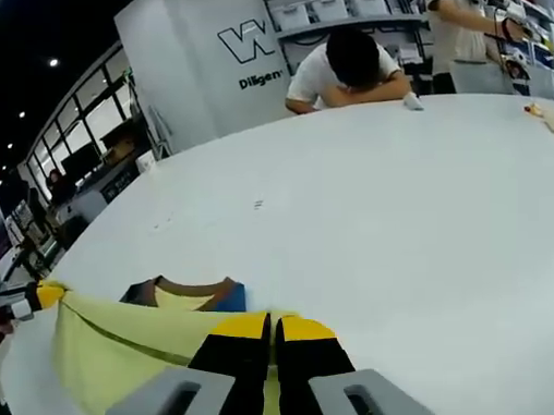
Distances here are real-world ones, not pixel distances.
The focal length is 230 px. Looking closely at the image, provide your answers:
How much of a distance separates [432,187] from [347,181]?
14.3cm

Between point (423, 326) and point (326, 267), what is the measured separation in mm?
124

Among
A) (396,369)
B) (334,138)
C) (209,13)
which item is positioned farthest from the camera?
(209,13)

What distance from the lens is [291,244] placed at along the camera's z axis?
0.950 feet

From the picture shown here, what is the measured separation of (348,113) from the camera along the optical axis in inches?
28.30

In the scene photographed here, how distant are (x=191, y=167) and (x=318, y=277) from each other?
644 mm

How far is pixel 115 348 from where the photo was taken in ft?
0.52

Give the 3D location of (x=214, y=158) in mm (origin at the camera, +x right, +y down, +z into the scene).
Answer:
(-205, -162, 726)

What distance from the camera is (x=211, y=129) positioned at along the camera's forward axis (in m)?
2.40

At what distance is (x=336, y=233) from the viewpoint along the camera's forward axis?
28.0 cm

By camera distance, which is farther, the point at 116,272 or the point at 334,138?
the point at 334,138

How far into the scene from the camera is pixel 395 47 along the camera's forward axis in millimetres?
1767

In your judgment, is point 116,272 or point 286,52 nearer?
point 116,272

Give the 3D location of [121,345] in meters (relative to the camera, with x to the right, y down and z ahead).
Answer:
(-0.152, 0.139, 0.160)

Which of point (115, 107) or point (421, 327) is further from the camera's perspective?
point (115, 107)

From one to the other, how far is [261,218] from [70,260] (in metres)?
0.61

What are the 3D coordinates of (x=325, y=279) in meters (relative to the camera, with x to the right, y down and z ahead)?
(0.051, 0.075, 0.229)

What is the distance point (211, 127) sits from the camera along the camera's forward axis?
7.857ft

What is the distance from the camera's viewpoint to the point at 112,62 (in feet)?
7.91

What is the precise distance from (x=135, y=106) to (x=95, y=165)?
0.97m

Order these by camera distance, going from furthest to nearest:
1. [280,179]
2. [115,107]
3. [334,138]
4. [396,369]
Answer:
1. [115,107]
2. [334,138]
3. [280,179]
4. [396,369]

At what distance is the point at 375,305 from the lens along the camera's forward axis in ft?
0.61

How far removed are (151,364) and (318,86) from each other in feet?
3.54
